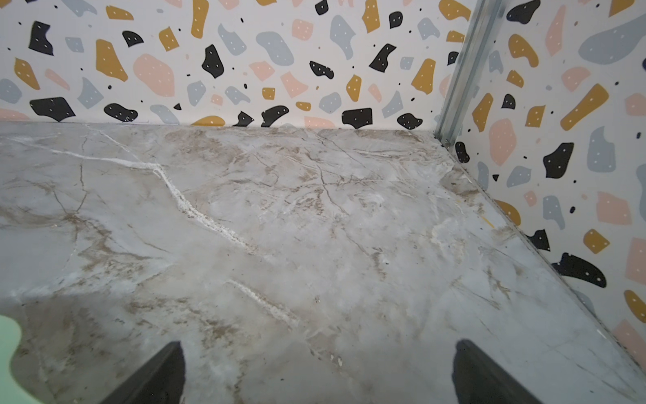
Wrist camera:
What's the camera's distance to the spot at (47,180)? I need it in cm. Around 30.3 cm.
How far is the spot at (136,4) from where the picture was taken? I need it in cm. Around 36.7 cm.
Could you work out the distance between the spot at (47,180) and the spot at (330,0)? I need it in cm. Around 41.1 cm.
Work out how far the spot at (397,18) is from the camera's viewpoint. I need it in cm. Around 41.0 cm.
